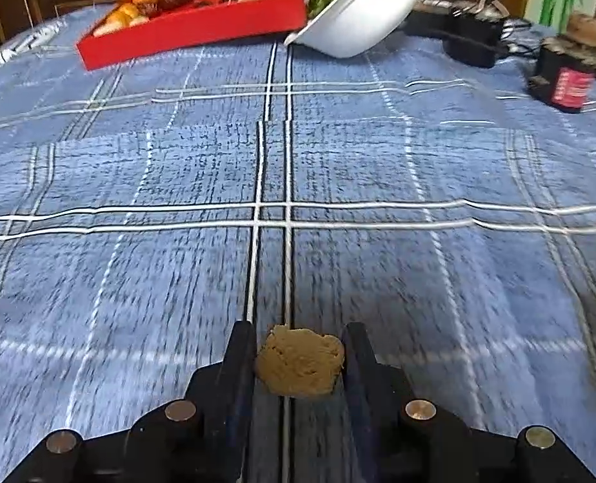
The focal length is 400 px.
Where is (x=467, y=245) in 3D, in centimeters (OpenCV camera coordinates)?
(8.2, 0.2, 18.1)

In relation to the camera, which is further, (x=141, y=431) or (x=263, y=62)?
(x=263, y=62)

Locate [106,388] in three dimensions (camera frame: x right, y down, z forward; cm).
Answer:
(-7.4, 5.8, 13.5)

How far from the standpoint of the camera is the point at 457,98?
272 mm

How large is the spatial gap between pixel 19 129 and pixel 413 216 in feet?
1.034

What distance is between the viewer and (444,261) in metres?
0.176

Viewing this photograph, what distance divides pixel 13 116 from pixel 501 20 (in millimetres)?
464

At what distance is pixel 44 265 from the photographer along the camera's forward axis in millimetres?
174

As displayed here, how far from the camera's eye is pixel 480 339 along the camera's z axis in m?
0.148

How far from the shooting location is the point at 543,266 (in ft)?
0.560

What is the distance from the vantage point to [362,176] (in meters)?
0.216

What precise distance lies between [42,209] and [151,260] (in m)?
0.092

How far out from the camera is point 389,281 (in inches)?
6.68

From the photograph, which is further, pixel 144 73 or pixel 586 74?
pixel 144 73

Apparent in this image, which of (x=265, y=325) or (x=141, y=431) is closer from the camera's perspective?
(x=141, y=431)

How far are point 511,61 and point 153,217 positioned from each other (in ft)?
1.204

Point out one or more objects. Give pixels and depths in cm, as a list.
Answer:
- tan lumpy fruit (299, 362): 10.7 cm
- blue plaid tablecloth (275, 164): 22.2 cm

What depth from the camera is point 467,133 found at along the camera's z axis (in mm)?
224
